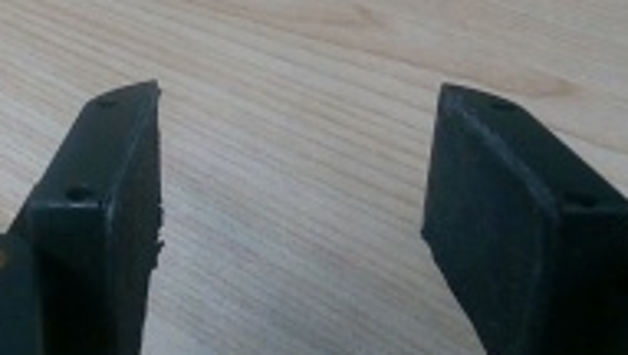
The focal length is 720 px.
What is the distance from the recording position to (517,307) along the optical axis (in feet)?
0.269

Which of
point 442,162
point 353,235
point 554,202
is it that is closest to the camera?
point 554,202

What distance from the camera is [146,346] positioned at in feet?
0.426

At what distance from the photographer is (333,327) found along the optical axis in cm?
13.4

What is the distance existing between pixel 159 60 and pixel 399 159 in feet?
0.207

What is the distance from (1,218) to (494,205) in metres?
0.103

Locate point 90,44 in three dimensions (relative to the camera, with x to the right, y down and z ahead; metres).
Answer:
(-0.057, -0.034, 0.175)

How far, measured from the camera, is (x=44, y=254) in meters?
0.070

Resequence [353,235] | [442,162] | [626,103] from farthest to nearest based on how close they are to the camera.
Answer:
1. [626,103]
2. [353,235]
3. [442,162]

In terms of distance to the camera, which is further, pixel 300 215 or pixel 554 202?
pixel 300 215

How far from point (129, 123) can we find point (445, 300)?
7.5 centimetres

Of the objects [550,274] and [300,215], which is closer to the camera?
[550,274]

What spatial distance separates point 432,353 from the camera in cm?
13.3

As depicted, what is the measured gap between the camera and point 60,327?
73mm

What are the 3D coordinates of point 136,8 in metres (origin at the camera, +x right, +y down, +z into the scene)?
(-0.047, -0.045, 0.184)

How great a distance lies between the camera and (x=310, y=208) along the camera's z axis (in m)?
0.149

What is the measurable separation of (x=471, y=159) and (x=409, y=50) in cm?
9.1

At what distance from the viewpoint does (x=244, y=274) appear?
0.458ft

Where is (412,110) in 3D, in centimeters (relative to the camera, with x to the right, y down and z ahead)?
(2.2, -1.6, 16.7)

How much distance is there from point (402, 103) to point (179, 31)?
2.35 inches

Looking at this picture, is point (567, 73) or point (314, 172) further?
point (567, 73)

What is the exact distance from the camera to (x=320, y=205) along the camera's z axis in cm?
15.0
